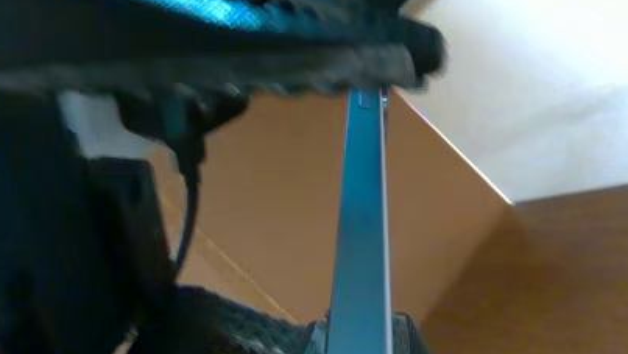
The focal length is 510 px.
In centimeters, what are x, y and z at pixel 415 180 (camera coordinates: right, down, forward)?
(17.6, 0.5, 86.2)

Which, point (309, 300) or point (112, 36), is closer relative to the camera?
point (112, 36)

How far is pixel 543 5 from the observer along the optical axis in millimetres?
556

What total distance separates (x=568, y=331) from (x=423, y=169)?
391 mm

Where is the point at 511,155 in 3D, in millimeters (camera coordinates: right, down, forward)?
(319, -35, 790)

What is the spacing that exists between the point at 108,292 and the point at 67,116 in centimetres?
5.2

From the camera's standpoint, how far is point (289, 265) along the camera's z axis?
78.1 centimetres

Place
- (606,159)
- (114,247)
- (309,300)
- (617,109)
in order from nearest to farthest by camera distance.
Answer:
(114,247) → (617,109) → (606,159) → (309,300)

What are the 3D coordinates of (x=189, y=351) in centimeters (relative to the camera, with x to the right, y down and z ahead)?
(-3.6, 5.1, 15.1)

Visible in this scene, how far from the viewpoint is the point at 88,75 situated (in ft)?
0.235

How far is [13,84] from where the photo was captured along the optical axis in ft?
0.233

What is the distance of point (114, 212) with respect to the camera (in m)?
0.137

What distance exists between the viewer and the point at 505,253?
0.770 metres

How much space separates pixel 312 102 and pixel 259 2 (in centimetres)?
75.6

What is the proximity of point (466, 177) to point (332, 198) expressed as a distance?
0.840 ft

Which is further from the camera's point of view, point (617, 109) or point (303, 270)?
point (303, 270)

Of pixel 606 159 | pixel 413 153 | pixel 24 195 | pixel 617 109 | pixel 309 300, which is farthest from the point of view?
pixel 413 153

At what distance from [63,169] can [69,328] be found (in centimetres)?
4.0

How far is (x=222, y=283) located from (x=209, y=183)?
0.488 ft

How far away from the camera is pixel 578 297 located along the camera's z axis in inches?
22.14

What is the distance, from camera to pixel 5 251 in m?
0.108

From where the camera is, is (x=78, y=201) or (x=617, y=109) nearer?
(x=78, y=201)

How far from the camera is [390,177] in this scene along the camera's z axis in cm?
85.1
